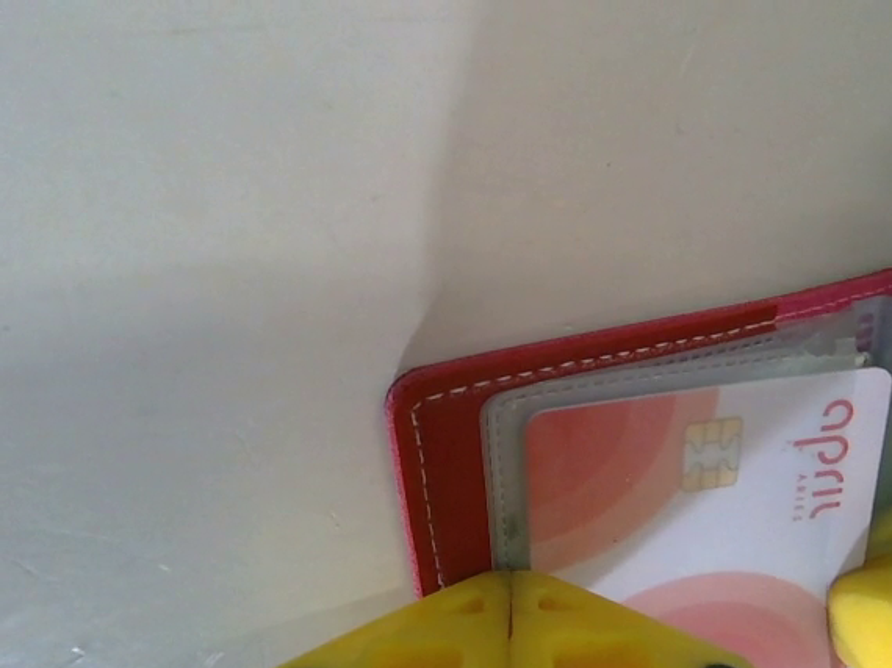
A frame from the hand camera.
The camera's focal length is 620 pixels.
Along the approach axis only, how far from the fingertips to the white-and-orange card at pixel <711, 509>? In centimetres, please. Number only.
0.6
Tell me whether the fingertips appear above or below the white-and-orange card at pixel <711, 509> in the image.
Below
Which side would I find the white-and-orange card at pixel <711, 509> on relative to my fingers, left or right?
right
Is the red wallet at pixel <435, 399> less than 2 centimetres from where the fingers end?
No
